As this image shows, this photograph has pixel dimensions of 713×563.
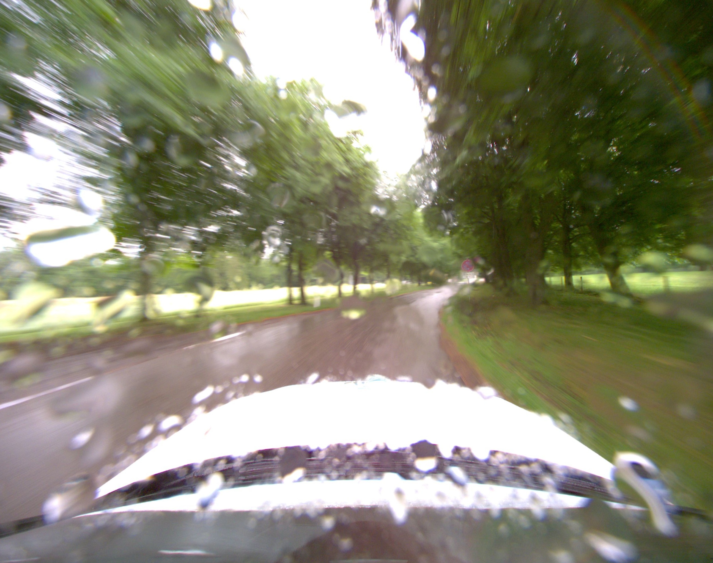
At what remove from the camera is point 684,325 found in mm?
7755

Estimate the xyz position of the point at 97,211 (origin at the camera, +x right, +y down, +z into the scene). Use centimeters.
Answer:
(-1165, -298, 1178)

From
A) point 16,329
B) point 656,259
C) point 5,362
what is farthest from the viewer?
point 656,259

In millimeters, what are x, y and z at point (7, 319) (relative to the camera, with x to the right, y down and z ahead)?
(-25359, 2810, 19121)

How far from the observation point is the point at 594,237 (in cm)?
1523

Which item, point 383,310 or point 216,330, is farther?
point 383,310

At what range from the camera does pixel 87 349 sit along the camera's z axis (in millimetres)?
6795

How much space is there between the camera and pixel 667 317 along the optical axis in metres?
9.13

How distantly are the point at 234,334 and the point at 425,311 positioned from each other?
8.20 metres

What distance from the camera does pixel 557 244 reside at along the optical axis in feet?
84.0

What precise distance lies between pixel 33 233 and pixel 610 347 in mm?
19659

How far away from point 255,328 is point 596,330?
1001cm

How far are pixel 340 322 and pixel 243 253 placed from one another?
12.4m

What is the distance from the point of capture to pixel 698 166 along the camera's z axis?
3.49 metres

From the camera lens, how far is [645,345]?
5.49 m

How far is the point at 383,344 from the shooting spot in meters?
6.17

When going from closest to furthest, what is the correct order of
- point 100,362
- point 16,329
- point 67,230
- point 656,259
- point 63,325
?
point 100,362, point 67,230, point 16,329, point 63,325, point 656,259

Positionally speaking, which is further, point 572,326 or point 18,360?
point 572,326

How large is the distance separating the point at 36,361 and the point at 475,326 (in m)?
12.2

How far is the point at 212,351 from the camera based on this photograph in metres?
5.68

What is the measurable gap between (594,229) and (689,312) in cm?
701

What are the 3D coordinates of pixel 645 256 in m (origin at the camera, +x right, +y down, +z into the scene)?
(21.09, -1.69, 19.83)

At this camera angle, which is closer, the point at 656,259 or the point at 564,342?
the point at 564,342
